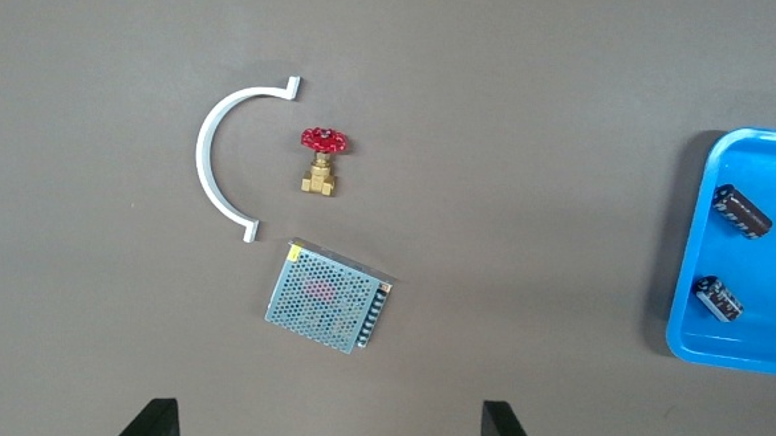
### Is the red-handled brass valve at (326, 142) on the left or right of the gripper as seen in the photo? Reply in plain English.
The red-handled brass valve at (326, 142) lies to the gripper's left.

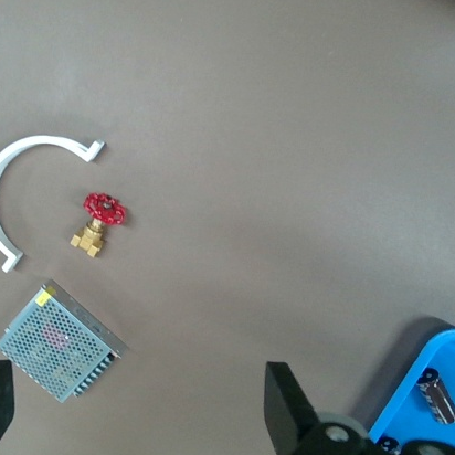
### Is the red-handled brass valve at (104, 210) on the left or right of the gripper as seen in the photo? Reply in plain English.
The red-handled brass valve at (104, 210) lies to the gripper's left.

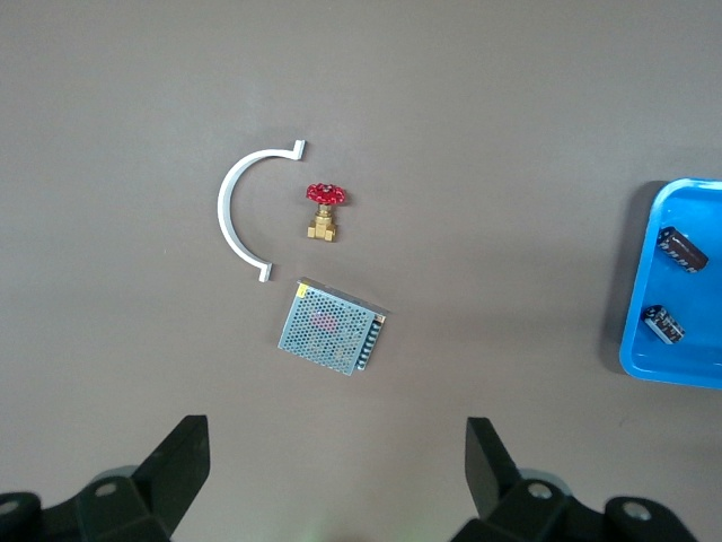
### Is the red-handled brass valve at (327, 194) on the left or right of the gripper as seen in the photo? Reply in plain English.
The red-handled brass valve at (327, 194) lies to the gripper's left.

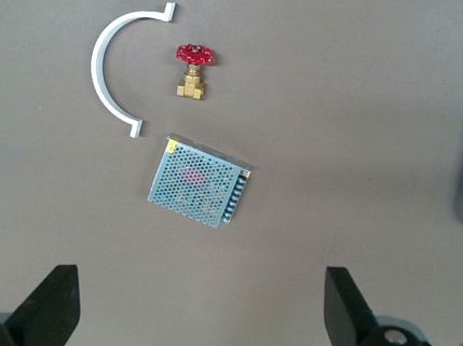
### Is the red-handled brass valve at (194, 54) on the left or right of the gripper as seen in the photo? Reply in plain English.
The red-handled brass valve at (194, 54) lies to the gripper's left.

